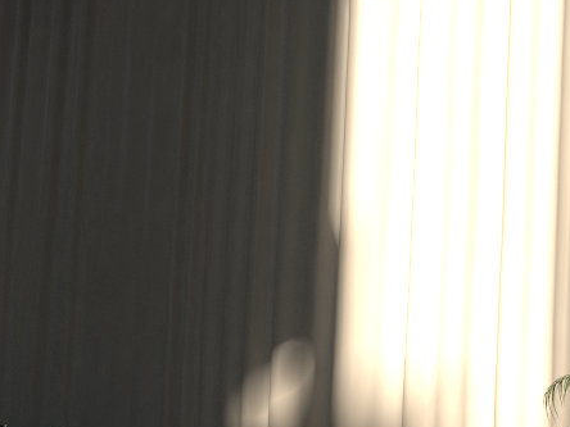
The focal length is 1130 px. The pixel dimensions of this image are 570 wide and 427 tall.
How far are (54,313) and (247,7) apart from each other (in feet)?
10.1

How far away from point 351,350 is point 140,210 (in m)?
2.34

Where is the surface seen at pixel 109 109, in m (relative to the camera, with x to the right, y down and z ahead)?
(-1.44, -0.85, 9.46)

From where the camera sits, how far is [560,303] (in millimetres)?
6901

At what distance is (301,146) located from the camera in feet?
27.1

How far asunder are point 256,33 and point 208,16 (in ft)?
1.61

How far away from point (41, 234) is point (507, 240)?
430cm

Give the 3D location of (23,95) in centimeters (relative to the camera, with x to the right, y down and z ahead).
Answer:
(-230, -103, 1015)

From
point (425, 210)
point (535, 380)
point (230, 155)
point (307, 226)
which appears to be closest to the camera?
point (535, 380)

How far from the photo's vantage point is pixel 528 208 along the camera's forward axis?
7.16 m

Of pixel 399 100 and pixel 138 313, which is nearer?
pixel 399 100

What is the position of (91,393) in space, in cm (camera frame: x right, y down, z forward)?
(-158, 147, 919)

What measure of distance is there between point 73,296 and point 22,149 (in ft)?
4.95

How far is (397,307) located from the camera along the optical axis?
7654 mm

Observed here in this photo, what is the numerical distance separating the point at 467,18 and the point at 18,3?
176 inches

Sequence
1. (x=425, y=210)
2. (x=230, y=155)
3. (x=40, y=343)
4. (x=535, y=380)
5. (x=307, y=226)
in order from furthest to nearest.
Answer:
(x=40, y=343)
(x=230, y=155)
(x=307, y=226)
(x=425, y=210)
(x=535, y=380)

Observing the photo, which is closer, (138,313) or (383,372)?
(383,372)

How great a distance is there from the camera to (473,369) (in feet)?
23.6

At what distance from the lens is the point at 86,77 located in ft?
31.7

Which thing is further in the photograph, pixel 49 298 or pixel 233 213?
pixel 49 298

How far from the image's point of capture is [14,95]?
10.1 m

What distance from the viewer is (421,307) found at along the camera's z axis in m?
7.49

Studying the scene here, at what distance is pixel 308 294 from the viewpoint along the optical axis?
8032 millimetres
